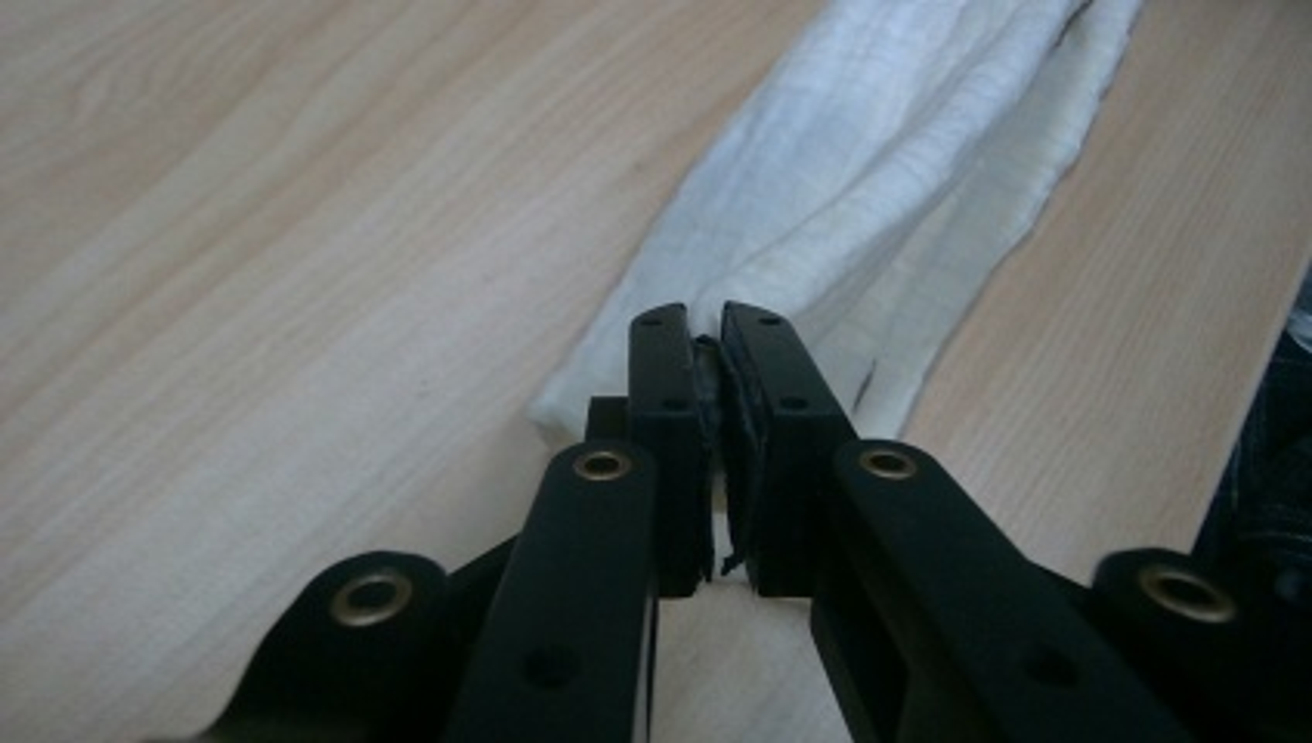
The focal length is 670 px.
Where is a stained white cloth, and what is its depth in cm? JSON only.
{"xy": [867, 187], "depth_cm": 16.8}
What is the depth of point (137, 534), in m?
0.130
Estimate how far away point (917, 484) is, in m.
0.071
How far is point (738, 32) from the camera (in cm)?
20.8
